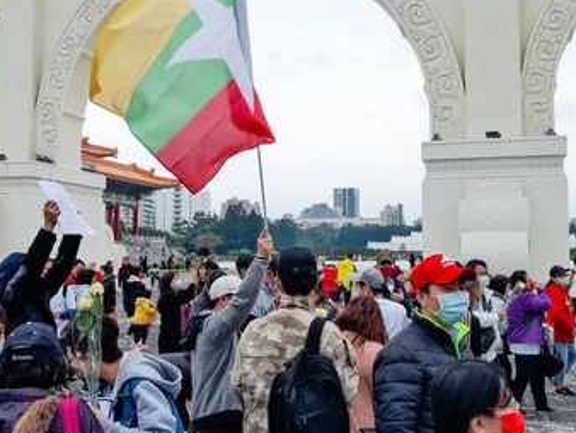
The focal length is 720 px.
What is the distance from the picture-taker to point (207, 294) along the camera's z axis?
405 centimetres

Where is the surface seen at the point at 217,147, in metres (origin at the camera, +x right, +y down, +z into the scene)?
(-0.36, -0.35, 3.61)

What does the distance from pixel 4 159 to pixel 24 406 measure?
10.3m

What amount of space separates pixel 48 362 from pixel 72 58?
33.5ft

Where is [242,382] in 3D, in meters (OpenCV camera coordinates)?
(-0.17, 0.63, 2.74)

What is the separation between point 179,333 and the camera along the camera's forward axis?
18.8 feet

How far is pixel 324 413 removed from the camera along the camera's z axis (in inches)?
96.4

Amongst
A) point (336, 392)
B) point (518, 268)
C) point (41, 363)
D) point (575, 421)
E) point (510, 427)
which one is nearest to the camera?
point (510, 427)

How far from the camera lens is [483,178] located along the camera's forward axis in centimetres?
931

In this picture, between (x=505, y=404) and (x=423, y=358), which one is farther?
(x=423, y=358)

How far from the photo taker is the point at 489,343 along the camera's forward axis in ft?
17.2

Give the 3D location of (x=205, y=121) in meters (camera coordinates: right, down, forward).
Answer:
(-0.42, -0.48, 3.62)

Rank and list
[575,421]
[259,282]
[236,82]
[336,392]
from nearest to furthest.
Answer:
[336,392] < [259,282] < [236,82] < [575,421]

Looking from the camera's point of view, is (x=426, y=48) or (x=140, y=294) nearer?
(x=140, y=294)

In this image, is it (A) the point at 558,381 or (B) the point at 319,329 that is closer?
(B) the point at 319,329

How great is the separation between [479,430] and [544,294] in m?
4.92

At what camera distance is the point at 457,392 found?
1.55 m

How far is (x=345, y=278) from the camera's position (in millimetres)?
9677

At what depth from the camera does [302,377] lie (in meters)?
2.48

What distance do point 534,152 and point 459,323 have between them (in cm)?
687

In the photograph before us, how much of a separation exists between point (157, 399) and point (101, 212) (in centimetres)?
1069

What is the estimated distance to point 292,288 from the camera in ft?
9.24

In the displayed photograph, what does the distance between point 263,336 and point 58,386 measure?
928 mm
